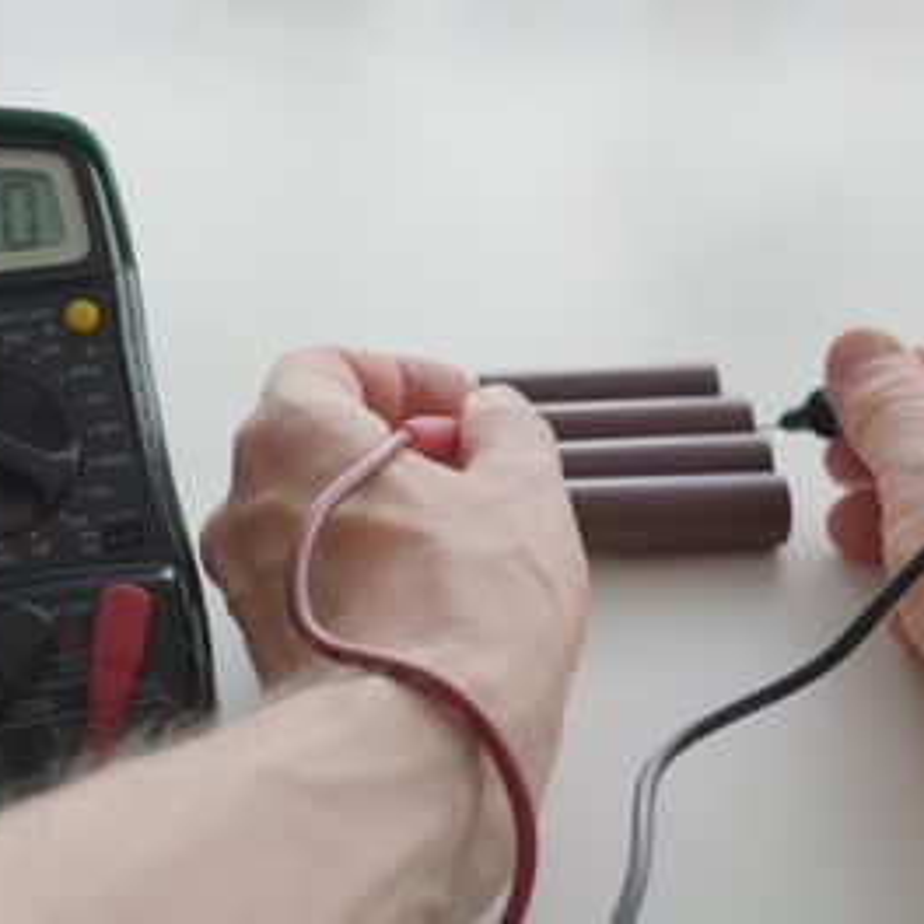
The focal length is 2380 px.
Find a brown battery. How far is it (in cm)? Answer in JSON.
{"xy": [610, 383], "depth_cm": 66.8}
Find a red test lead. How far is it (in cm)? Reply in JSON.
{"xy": [113, 666], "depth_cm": 53.9}
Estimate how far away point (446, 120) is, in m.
0.838
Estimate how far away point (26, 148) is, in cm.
58.4
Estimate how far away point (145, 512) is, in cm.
56.3
